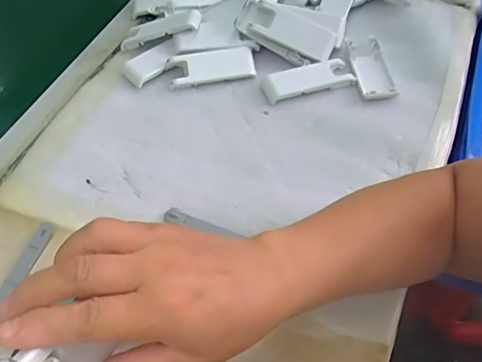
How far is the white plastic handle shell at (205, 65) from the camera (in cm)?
55.8
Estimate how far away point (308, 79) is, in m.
0.538
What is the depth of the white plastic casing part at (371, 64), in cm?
54.8
